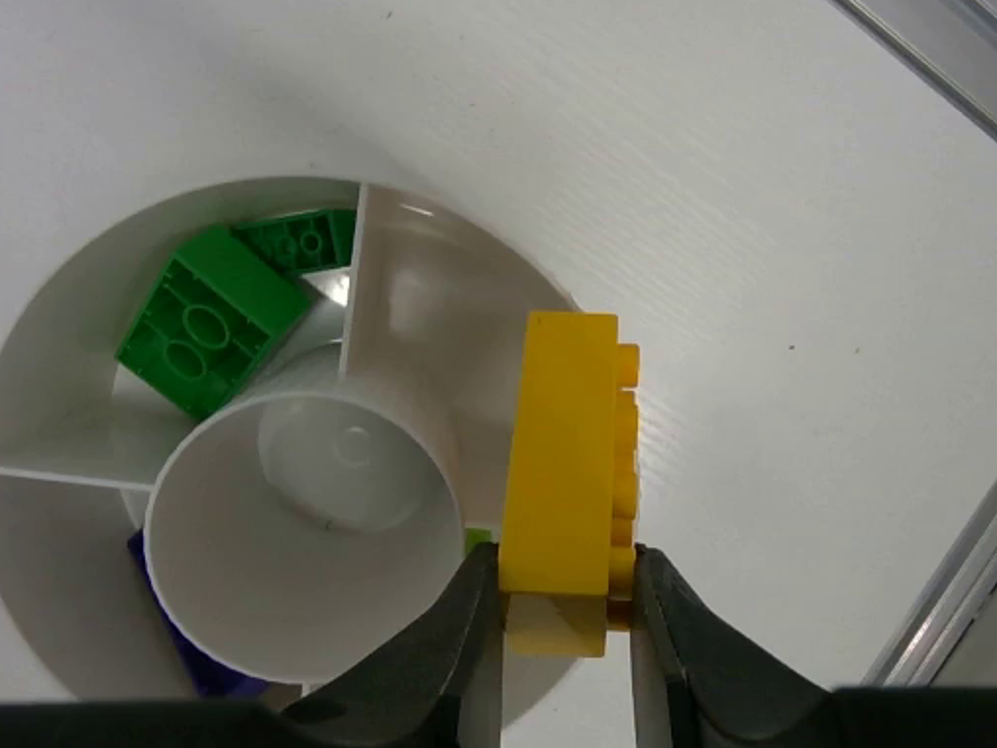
**On screen, must the green lego near <218, 309> move down or up to reach the yellow lego near <572, 505>?
[A] down [B] up**
A

**Toward which side of the frame must the yellow lego near <572, 505> be moved to get to the green lego near <218, 309>? Select left or right.
[A] left [B] right**
A

**For grasp planning: is the width of the green lego near <218, 309> less than 0.014 m?
[A] No [B] Yes**
A

**From where the camera sits, is the yellow lego near <572, 505> closer or farther than the green lego near <218, 309>?
[A] farther [B] closer**
B

**Is the yellow lego near <572, 505> narrow enough for the jaws at an opening of 0.055 m?
[A] No [B] Yes**
B

